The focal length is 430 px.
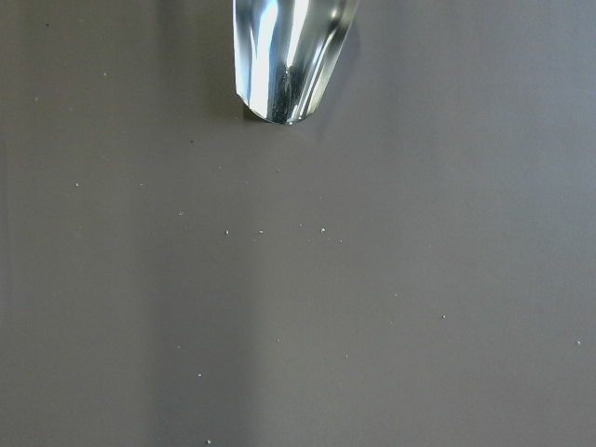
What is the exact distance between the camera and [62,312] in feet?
1.229

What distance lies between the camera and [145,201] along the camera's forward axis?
14.69 inches

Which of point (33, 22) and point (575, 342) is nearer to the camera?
point (575, 342)

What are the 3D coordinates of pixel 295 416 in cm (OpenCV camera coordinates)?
(-0.3, 16.5, 36.4)

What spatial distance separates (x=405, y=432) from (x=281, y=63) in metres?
0.321

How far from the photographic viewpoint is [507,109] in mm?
361

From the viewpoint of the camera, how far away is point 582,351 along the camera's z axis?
354 mm

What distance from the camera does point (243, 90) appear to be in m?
0.350

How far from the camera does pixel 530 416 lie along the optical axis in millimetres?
355

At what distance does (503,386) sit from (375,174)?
0.675 ft

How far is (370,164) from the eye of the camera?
1.197 ft

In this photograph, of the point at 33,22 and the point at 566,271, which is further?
the point at 33,22

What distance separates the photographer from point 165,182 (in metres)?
0.373

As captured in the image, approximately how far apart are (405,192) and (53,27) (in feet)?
1.120

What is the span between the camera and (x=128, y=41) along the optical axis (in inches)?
14.83

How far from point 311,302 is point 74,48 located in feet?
0.998

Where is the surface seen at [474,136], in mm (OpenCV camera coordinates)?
(147, -72, 361)

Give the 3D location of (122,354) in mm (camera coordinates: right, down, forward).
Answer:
(-153, 114, 372)

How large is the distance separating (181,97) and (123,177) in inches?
3.38

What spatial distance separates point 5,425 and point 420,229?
399 millimetres
